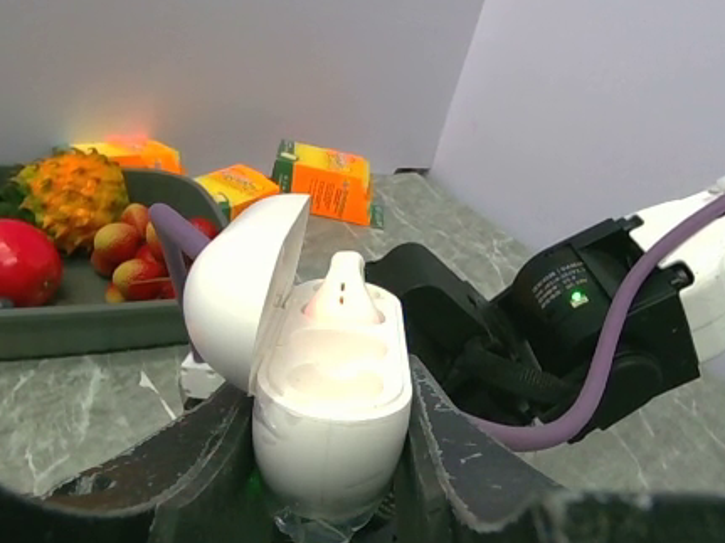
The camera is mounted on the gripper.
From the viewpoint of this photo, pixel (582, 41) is 891 millimetres away.
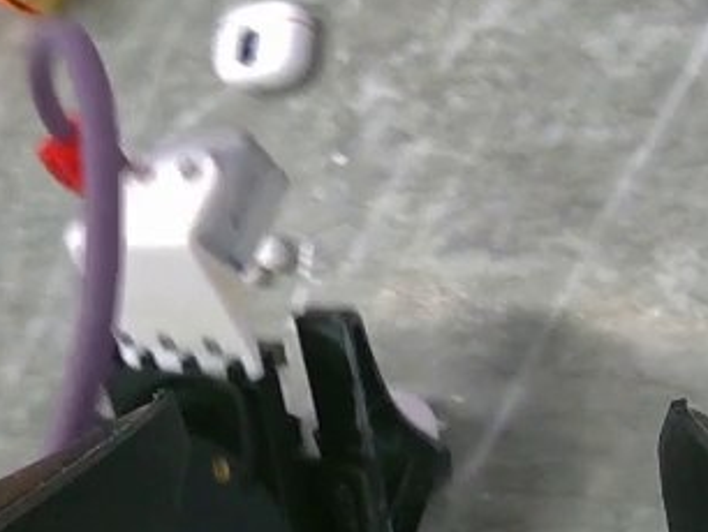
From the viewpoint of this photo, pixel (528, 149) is 403 millimetres away.
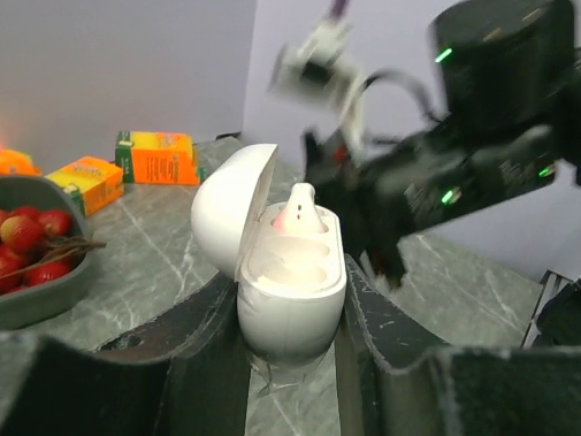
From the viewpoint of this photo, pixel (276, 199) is 822 millimetres away.
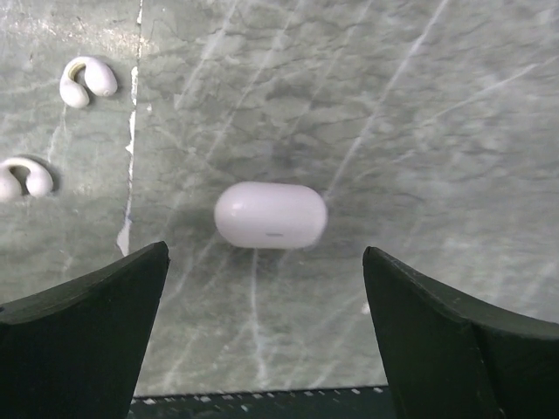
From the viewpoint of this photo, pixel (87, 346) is 89 millimetres away.
